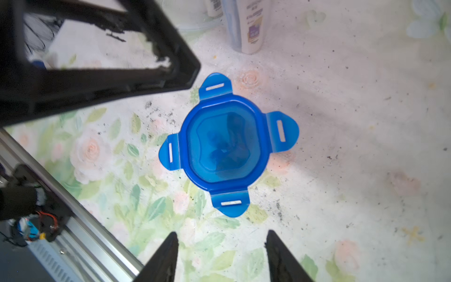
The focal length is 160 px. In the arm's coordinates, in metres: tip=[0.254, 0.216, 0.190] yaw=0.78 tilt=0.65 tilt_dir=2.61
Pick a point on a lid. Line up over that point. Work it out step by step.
Lid: pixel (224, 143)
Spot straight below the gripper: (232, 217)
Gap right in the image ≈ -0.005 m
Gap up in the image ≈ 0.060 m
Image right, in the arm's axes = (cos(yaw), sin(yaw)) = (cos(0.78), sin(0.78)) = (0.711, 0.703)
Image up, in the arm's axes = (-sin(yaw), cos(yaw)) = (-0.703, 0.711)
Move = gap right · image right + gap up · image up = -0.005 · (0.711, 0.703) + 0.060 · (-0.703, 0.711) = (-0.046, 0.039) m
Target = tip + move = (0.254, 0.216) + (-0.046, 0.039) = (0.208, 0.255) m
Length of the move = √((-0.046)² + 0.039²) = 0.060 m
Already lined up (within 0.02 m)? 0.060 ≥ 0.02, so no
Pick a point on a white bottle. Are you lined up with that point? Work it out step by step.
White bottle: pixel (251, 24)
Spot straight below the gripper: (232, 217)
Gap right in the image ≈ 0.023 m
Gap up in the image ≈ 0.260 m
Image right, in the arm's axes = (cos(yaw), sin(yaw)) = (cos(0.78), sin(0.78)) = (0.711, 0.703)
Image up, in the arm's axes = (-sin(yaw), cos(yaw)) = (-0.703, 0.711)
Move = gap right · image right + gap up · image up = 0.023 · (0.711, 0.703) + 0.260 · (-0.703, 0.711) = (-0.166, 0.201) m
Target = tip + move = (0.254, 0.216) + (-0.166, 0.201) = (0.088, 0.417) m
Length of the move = √((-0.166)² + 0.201²) = 0.261 m
Lined up (within 0.02 m)? 0.261 ≥ 0.02, so no
